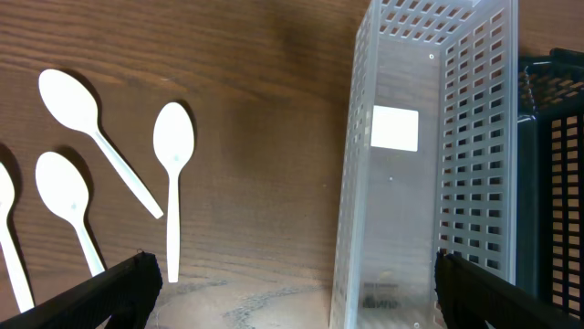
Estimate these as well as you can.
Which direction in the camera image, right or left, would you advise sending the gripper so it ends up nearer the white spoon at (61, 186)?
left

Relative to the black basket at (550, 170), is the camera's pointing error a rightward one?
no

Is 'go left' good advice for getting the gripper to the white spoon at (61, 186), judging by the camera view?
yes

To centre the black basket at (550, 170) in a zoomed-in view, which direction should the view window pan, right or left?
right

